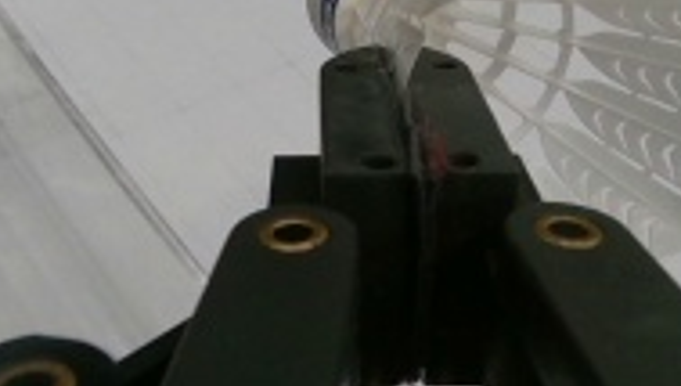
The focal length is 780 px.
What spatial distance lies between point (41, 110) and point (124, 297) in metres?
0.099

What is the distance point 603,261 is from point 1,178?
0.899ft

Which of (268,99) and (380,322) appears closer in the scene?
(380,322)

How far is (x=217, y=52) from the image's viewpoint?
1.197ft

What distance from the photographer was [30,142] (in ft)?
1.026

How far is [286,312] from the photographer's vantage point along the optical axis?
67 mm

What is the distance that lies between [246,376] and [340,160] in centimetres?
3.5

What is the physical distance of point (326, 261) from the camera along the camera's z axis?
0.244 feet

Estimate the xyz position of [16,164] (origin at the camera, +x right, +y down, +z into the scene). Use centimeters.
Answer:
(-12.7, -1.1, 30.4)

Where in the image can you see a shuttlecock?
(556, 37)

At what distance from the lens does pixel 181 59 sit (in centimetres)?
35.8

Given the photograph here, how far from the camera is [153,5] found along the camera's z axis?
0.378 metres

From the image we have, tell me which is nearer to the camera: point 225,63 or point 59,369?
point 59,369

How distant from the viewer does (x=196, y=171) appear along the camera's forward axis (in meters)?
0.319

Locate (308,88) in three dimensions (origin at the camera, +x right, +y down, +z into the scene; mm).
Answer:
(-15, -48, 359)

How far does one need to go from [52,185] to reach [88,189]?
1.4 centimetres

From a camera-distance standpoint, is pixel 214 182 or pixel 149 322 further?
pixel 214 182

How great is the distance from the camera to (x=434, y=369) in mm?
92
